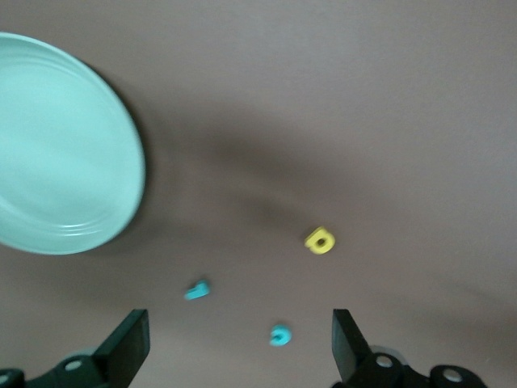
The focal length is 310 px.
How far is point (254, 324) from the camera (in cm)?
37.9
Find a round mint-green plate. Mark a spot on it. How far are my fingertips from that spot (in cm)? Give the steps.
Where the fingertips would meet: pixel (241, 316), depth ≈ 16.4 cm
Round mint-green plate: pixel (56, 153), depth ≈ 29.9 cm
Forward = object depth - fingertip depth = 29.9 - 16.4 = 13.5 cm
Right of the fingertips ≈ -18.7 cm
Down from the fingertips ≈ -10.4 cm
Total distance = √(forward² + right² + down²) = √(13.5² + (-18.7)² + (-10.4)²) = 25.3 cm
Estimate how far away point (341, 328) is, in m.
0.131
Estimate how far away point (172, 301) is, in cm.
36.7
